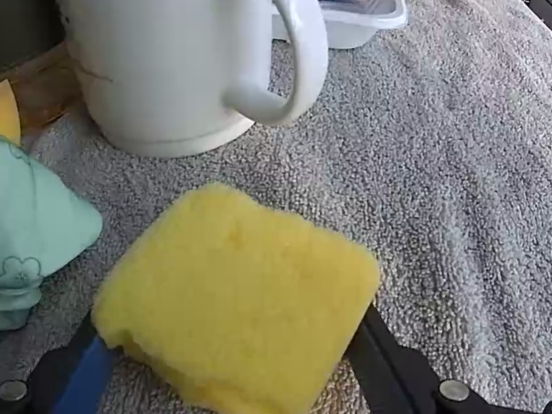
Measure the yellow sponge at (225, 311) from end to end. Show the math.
True size ≈ 5.6 cm
Endpoints: (180, 396), (279, 211)
Size in the image = √((279 - 180)² + (396 - 211)²) = 210 px
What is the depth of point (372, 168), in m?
0.162
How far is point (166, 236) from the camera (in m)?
0.111
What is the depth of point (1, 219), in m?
0.104
